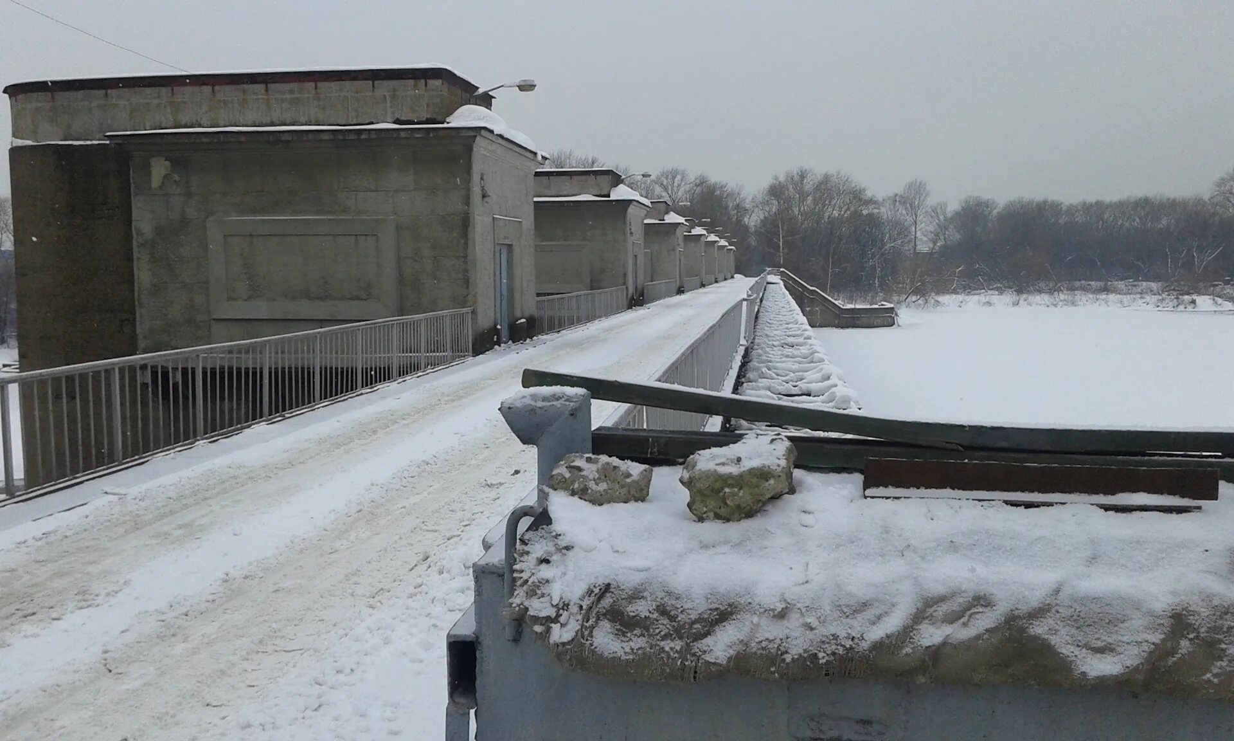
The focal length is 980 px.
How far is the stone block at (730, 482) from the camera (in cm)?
271.9
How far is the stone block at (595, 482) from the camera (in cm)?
286.9
